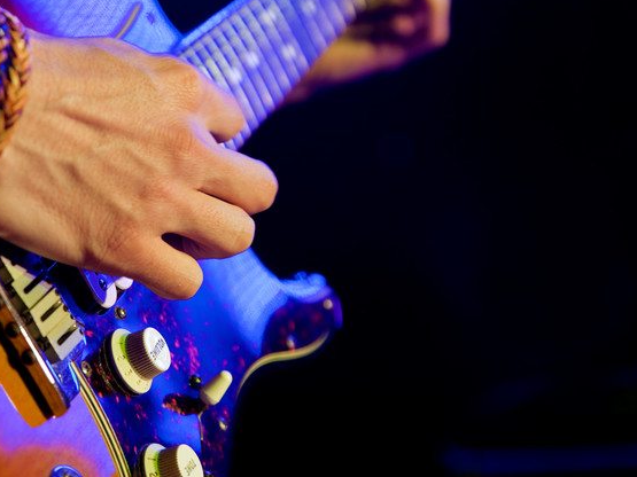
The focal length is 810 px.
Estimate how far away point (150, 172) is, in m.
0.298
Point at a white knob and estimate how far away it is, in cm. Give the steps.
Pixel: (139, 357)
Edges: (134, 333), (145, 392)
Apparent size = sqrt((145 - 134)**2 + (392 - 333)**2) = 60 px
True size ~ 2.3 cm
Distance from the camera = focal length * true size / apparent size = 810 * 2.3 / 60 = 31.0 cm
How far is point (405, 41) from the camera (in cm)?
63.8
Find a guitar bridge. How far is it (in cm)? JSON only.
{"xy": [22, 314], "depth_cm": 28.0}
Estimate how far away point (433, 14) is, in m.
0.626
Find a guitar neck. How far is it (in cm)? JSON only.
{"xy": [307, 4], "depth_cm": 50.0}
